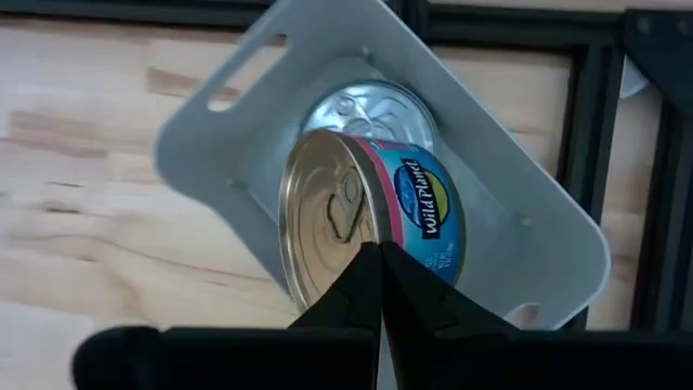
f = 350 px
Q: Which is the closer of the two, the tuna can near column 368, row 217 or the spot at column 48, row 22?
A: tuna can near column 368, row 217
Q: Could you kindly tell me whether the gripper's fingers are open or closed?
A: Closed, or nearly so.
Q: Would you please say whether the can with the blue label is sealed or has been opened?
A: It is still sealed, with its pull-tab lid in place.
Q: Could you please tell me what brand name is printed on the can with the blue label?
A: The label reads "Wild Planet".
